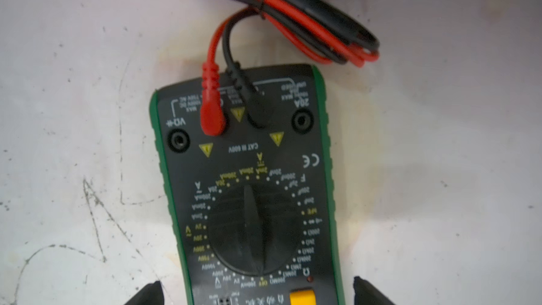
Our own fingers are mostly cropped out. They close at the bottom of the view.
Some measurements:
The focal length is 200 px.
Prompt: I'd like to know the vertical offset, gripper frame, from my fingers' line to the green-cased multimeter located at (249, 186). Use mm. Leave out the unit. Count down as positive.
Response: -43

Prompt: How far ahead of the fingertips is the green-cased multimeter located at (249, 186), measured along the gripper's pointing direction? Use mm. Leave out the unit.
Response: 19

